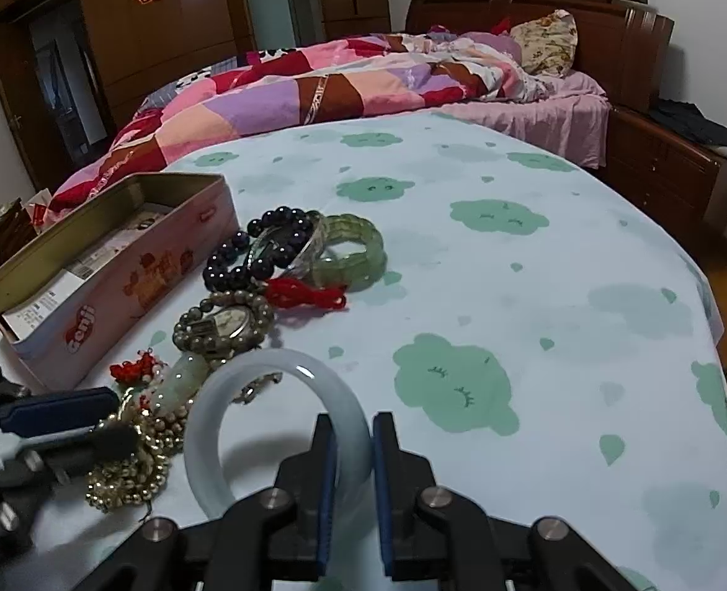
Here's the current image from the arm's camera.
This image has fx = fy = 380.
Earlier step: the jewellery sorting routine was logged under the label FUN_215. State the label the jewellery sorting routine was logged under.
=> FUN_215
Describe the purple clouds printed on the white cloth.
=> The clouds are green, not purple.
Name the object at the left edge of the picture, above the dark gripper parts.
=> An open pink tin box.
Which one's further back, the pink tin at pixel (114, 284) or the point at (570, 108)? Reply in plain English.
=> Probably the point at (570, 108).
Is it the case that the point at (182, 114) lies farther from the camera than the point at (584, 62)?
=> No
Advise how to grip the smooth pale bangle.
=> Gently, without squeezing hard.
